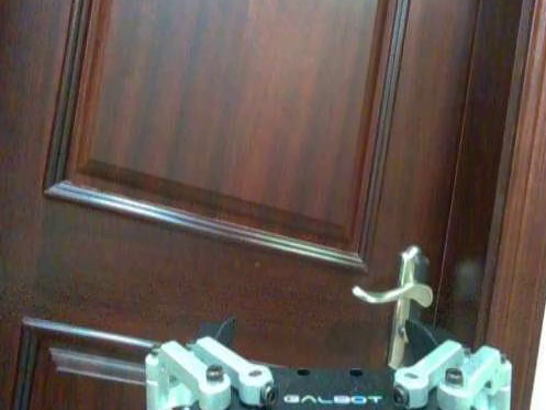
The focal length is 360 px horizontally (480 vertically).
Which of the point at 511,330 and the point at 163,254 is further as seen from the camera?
the point at 163,254

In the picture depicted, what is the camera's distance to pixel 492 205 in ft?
1.467

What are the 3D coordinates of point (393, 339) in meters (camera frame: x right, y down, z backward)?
(0.181, 0.151, -0.519)

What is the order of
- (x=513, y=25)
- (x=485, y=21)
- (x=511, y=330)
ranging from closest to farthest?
(x=511, y=330)
(x=513, y=25)
(x=485, y=21)

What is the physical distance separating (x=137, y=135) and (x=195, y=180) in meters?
0.085

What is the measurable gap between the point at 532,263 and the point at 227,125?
416mm

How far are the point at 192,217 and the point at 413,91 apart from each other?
35.2cm

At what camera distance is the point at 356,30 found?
0.516 m

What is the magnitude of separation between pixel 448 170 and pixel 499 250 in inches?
5.09

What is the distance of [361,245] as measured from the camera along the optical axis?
524mm

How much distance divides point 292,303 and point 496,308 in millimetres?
268

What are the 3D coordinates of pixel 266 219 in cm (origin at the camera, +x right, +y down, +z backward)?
(-0.9, 1.5, -51.1)

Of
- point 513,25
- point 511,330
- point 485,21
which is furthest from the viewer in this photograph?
point 485,21

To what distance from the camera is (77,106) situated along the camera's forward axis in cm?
47.9

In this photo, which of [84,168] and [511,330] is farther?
[84,168]

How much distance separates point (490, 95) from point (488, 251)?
0.554 ft

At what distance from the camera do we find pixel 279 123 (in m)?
0.508

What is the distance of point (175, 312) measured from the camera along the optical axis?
502 millimetres

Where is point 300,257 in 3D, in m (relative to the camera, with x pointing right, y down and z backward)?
(0.040, 0.057, -0.516)

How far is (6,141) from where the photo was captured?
47.1 centimetres

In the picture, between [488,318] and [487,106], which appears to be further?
[487,106]

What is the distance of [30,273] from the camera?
0.481 metres

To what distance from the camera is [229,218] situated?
507 mm
